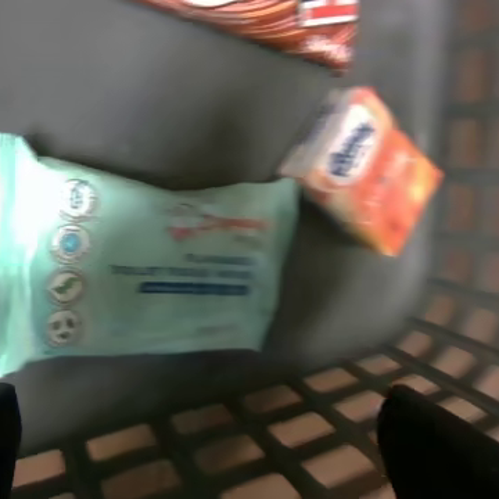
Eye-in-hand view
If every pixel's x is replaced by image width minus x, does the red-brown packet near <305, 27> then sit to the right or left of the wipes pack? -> Left.
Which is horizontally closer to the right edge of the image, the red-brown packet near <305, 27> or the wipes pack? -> The red-brown packet.
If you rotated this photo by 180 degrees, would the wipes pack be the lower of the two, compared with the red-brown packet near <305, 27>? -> No.
